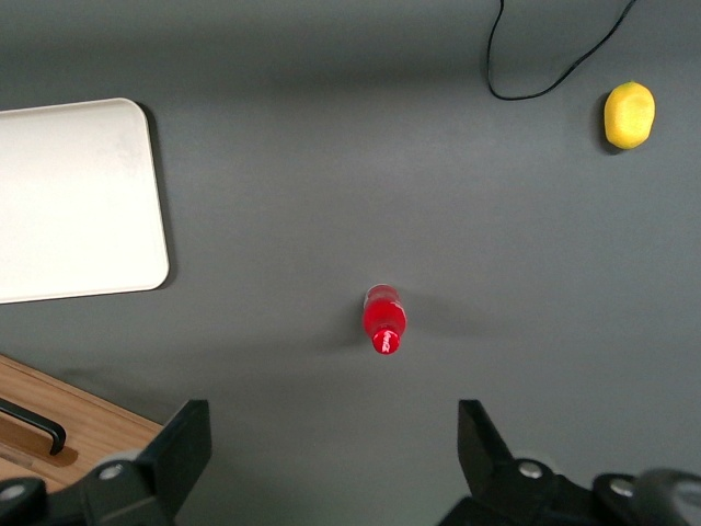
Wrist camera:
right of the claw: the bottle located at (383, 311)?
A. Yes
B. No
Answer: A
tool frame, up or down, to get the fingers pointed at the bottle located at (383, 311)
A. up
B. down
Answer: B
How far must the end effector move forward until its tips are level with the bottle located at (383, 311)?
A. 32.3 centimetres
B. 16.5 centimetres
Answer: A
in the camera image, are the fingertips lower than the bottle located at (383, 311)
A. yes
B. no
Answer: A
